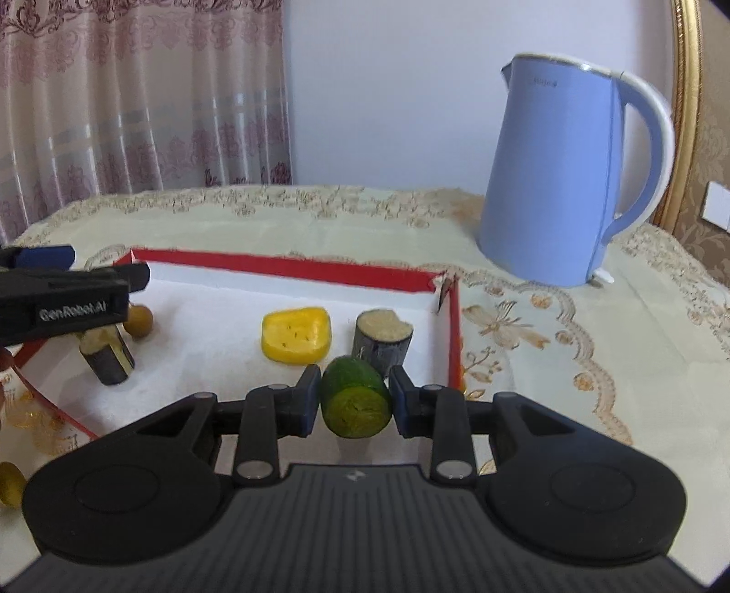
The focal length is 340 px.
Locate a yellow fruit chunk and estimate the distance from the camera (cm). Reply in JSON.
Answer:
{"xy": [297, 336], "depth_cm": 21.5}

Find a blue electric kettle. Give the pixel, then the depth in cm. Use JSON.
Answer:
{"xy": [557, 174], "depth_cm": 26.3}

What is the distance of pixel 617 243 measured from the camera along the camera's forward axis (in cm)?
39.6

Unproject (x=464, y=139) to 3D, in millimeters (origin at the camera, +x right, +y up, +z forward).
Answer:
(331, 452, 922)

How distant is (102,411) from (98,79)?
37.82 inches

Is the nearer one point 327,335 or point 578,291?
point 327,335

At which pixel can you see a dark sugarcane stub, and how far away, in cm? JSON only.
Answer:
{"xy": [383, 340], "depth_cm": 19.3}

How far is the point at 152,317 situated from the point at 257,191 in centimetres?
33.5

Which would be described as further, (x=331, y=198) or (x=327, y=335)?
(x=331, y=198)

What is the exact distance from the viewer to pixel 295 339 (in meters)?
0.215

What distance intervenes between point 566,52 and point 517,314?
86.3 cm

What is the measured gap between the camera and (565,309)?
275mm

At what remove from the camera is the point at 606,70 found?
0.196 m

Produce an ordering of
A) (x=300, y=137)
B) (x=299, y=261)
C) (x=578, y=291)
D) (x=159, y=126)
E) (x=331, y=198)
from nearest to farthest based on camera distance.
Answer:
1. (x=299, y=261)
2. (x=578, y=291)
3. (x=331, y=198)
4. (x=159, y=126)
5. (x=300, y=137)

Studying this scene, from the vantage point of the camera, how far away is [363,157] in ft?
3.653

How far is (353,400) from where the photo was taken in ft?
0.371

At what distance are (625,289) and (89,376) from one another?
0.530 m

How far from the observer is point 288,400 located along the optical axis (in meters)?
0.093

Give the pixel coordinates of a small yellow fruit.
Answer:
[9, 484]

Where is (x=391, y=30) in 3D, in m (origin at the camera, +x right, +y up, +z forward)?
(0.113, 0.801, 0.826)

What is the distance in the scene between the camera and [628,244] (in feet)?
1.300
